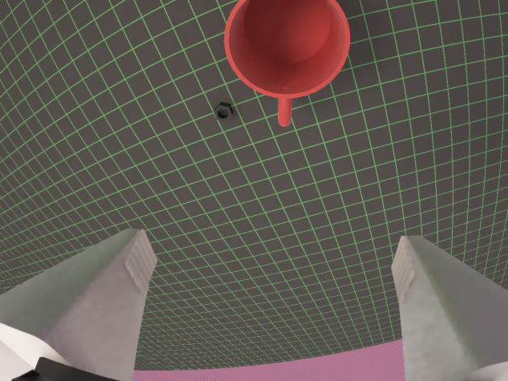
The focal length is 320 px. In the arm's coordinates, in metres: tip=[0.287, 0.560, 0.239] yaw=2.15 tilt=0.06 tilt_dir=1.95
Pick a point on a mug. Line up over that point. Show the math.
Mug: at (287, 47)
Going straight down, the gripper lands at: (280, 56)
Offset right in the picture ≈ 0.006 m
Offset up in the picture ≈ 0.007 m
Picture right, in the arm's axes = (cos(yaw), sin(yaw)) = (cos(2.15), sin(2.15)) = (-0.547, 0.837)
Picture up, in the arm's axes = (-sin(yaw), cos(yaw)) = (-0.837, -0.547)
Move = offset right * picture right + offset up * picture up = 0.006 * (-0.547, 0.837) + 0.007 * (-0.837, -0.547) = (-0.009, 0.001) m
Target = tip + move = (0.287, 0.560) + (-0.009, 0.001) = (0.278, 0.561) m
Length of the move = sqrt((-0.009)^2 + 0.001^2) = 0.009 m
Lined up to begin with (within 0.02 m)? 0.009 < 0.02, so yes
